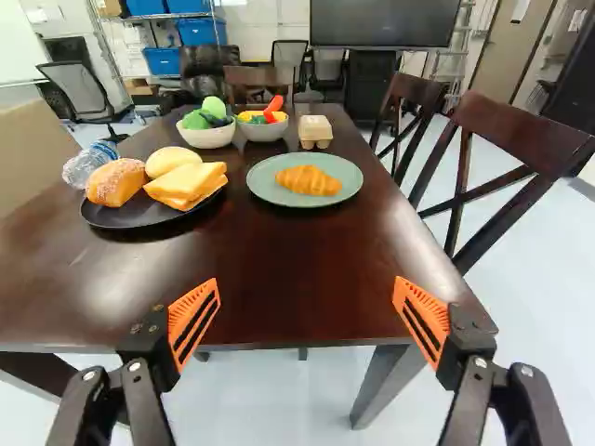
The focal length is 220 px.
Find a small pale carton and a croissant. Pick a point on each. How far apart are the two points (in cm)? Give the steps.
Small pale carton: pixel (314, 128), depth ≈ 61.7 cm
Croissant: pixel (309, 178), depth ≈ 43.8 cm
Offset in the image plane ≈ 18.4 cm
Depth offset = 61.7 - 43.8 = 17.9 cm
Total distance = √(offset in the image plane² + depth offset²) = √(18.4² + 17.9²) = 25.7 cm
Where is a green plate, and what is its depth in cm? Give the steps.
Pixel: (270, 191)
Opposite edges: (246, 179), (363, 179)
Apparent size = 363 - 246 = 117 px
Actual size ≈ 24.8 cm
Distance from the camera = focal length · actual size / apparent size = 220 · 24.8 / 117 = 46.6 cm
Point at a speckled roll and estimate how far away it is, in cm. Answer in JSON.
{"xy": [115, 182], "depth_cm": 40.1}
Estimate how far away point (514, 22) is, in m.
3.140
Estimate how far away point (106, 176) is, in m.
0.396
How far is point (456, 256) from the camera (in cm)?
54.7
